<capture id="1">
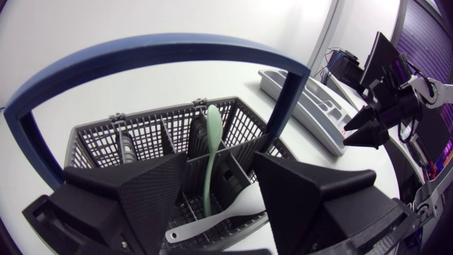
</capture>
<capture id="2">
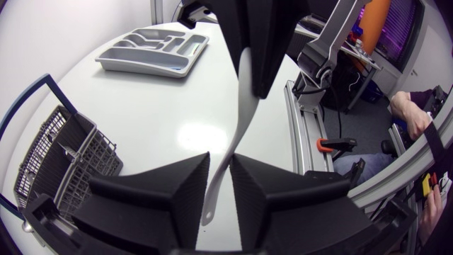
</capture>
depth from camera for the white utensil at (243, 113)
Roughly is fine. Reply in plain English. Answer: I'd say 8 cm.
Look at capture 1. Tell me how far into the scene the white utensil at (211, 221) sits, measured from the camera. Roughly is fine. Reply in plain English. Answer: 13 cm from the camera.
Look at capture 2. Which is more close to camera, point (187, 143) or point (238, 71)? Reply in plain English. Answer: That would be point (238, 71).
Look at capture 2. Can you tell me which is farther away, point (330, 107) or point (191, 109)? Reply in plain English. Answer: Point (330, 107) is deeper.
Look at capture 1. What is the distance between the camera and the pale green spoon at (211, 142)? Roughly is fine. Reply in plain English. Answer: 13 cm.
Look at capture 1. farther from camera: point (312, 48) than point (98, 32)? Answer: yes
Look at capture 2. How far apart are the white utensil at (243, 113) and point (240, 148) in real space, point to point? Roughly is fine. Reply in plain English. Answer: About 24 cm apart.
